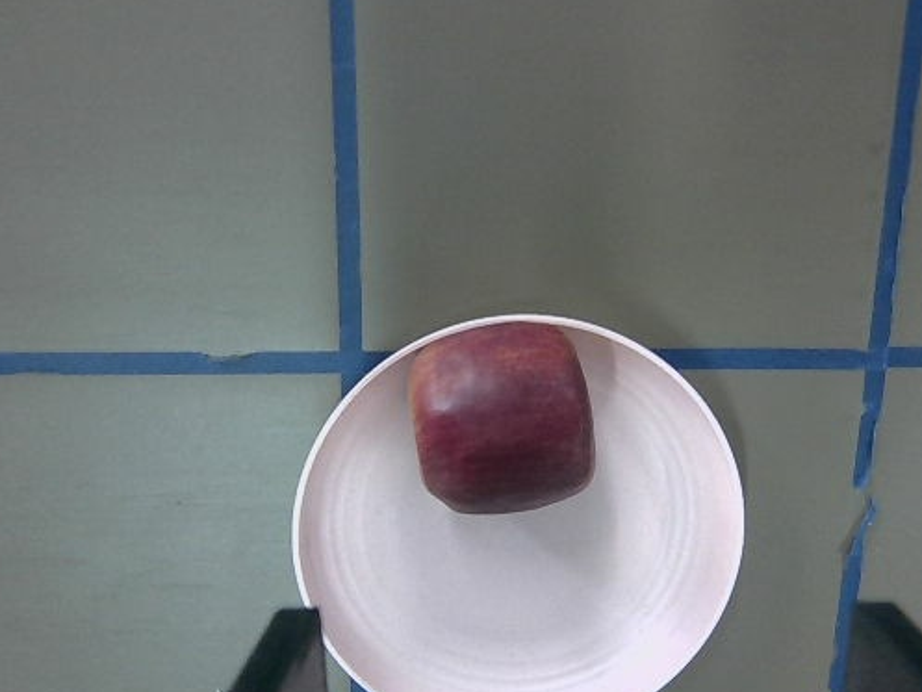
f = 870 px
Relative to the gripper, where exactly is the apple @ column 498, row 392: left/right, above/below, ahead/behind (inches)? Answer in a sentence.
It needs 0.9 inches to the left, 0.6 inches up and 6.4 inches forward.
